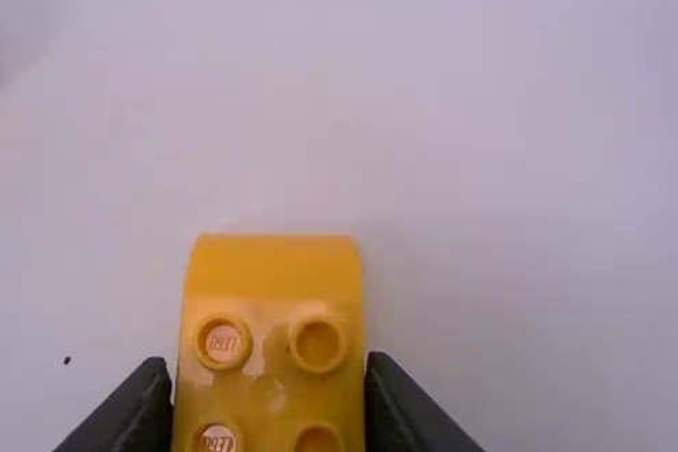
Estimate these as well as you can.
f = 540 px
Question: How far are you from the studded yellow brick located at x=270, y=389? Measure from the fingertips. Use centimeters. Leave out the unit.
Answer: 0.9

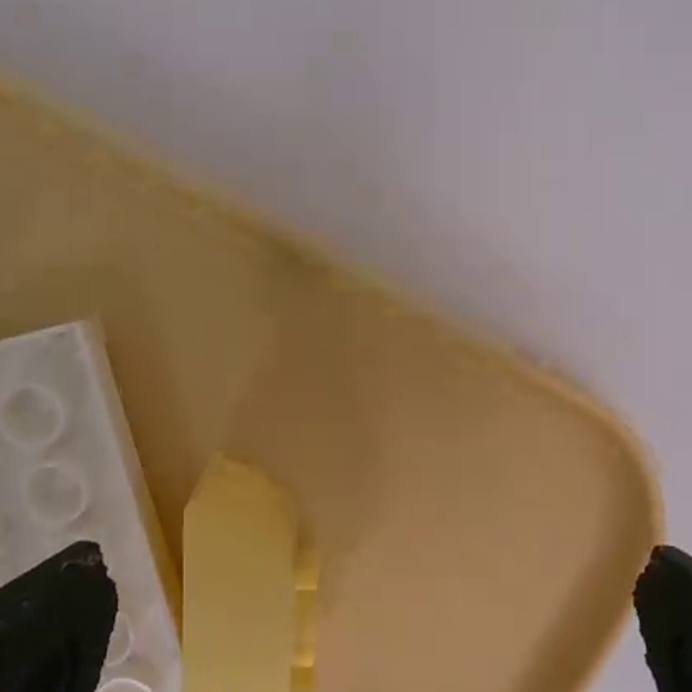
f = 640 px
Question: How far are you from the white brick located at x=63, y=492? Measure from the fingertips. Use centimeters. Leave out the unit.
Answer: 6.9

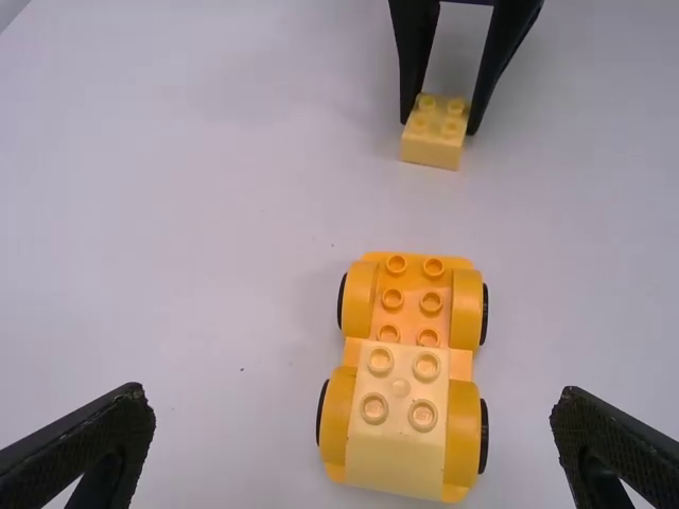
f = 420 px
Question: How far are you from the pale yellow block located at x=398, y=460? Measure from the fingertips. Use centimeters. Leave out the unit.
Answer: 5.1

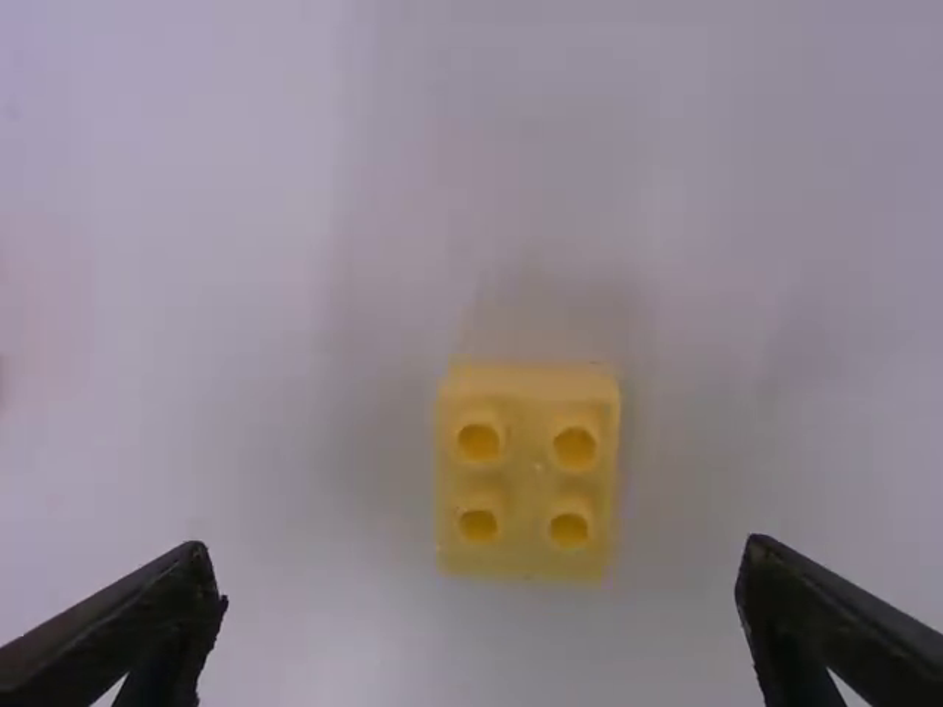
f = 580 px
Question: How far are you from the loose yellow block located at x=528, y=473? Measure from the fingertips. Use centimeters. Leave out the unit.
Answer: 1.8

